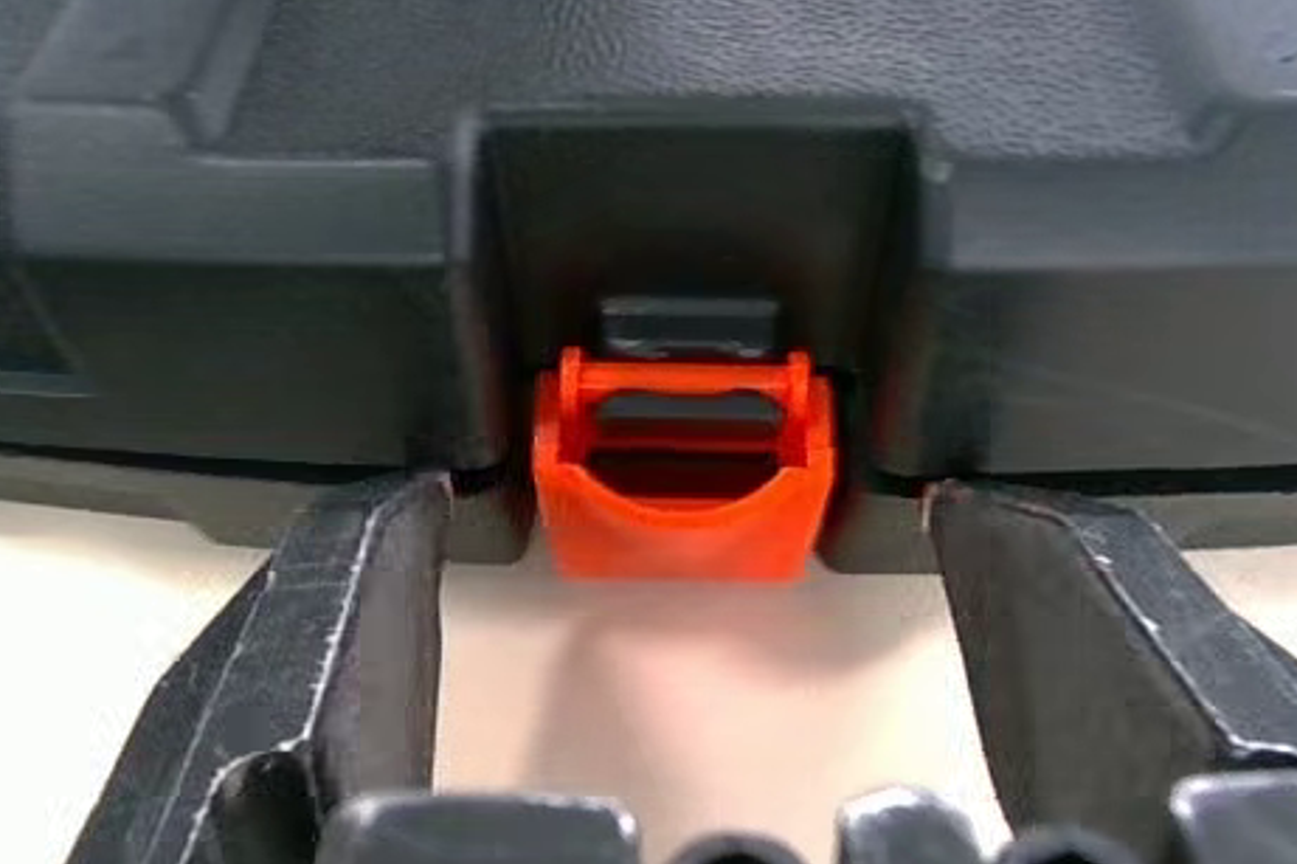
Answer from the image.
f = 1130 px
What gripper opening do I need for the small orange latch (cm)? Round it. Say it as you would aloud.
three centimetres

